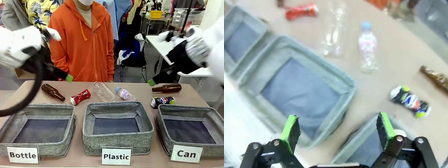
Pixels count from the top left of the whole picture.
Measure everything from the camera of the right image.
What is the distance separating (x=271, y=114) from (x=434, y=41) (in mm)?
1845

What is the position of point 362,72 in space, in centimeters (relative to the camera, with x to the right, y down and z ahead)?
(8.3, -3.6, 45.8)

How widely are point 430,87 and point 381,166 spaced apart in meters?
0.474

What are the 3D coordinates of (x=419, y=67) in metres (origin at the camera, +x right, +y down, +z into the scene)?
(0.296, -0.058, 0.454)

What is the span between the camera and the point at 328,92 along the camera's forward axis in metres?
0.443

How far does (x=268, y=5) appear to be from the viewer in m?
0.541

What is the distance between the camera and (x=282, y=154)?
0.281 ft

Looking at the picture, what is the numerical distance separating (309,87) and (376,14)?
0.379 m

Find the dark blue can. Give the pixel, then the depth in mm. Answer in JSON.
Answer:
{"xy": [409, 101], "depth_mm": 386}

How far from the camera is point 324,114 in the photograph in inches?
16.93

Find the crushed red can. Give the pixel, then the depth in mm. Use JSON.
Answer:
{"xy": [301, 11], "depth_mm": 476}

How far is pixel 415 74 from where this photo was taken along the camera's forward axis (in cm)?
44.9

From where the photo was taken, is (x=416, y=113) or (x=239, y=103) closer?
(x=416, y=113)

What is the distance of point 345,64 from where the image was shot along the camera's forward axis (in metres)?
0.466

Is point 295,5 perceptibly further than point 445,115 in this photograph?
Yes

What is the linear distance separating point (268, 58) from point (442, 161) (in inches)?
27.90

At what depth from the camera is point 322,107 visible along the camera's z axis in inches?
17.11

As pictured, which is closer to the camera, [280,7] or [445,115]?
[445,115]

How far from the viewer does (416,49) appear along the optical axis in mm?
469
